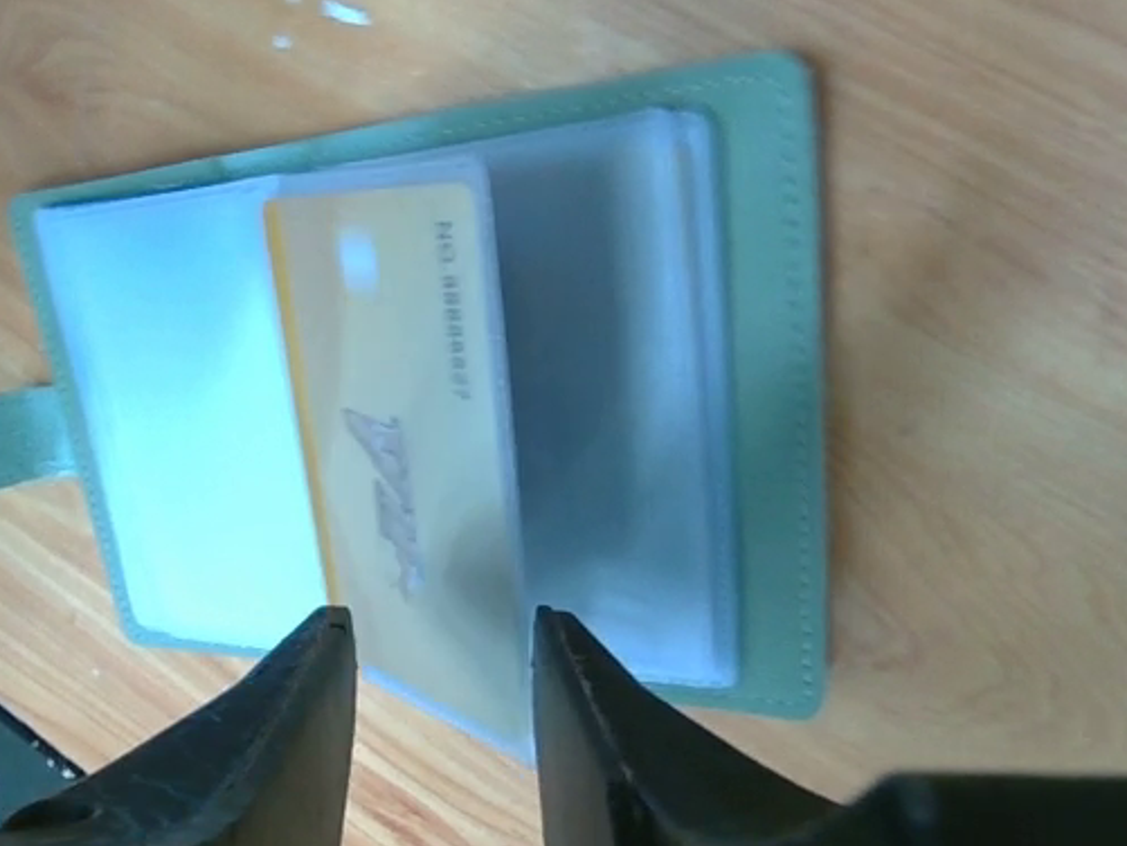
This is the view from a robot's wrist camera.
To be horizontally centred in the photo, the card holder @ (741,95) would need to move left.
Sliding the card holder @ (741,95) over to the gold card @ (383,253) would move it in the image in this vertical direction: down.
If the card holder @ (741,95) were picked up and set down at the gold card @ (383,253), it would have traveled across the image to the left.
